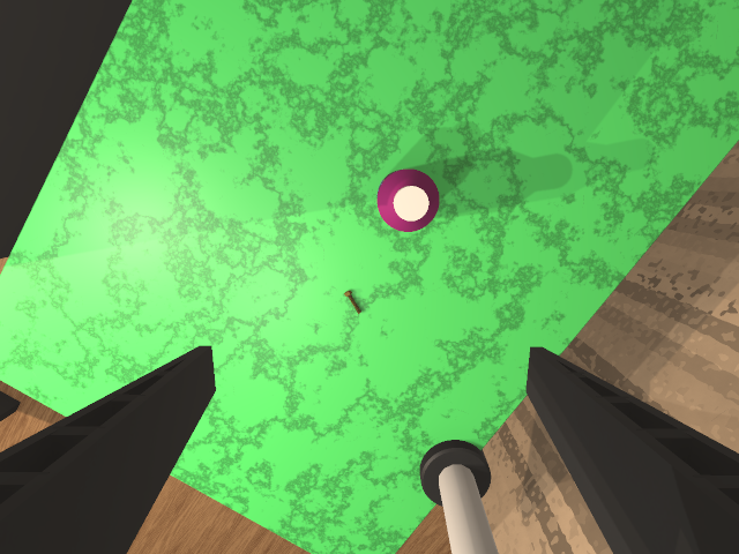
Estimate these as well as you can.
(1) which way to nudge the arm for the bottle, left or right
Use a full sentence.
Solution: In this image, the bottle sits on the gripper's right.
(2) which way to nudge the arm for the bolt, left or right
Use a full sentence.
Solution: In this image, the bolt sits on the gripper's left.
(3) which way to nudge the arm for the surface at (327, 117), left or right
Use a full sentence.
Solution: In this image, the surface at (327, 117) sits on the gripper's left.
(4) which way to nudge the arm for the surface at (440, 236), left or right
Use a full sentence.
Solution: In this image, the surface at (440, 236) sits on the gripper's right.
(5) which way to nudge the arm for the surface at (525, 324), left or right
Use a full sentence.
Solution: In this image, the surface at (525, 324) sits on the gripper's right.
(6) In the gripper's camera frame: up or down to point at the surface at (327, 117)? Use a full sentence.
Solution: To face the surface at (327, 117) head-on, the arm should shift in its camera frame up.
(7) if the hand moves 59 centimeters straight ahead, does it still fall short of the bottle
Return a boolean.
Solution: false
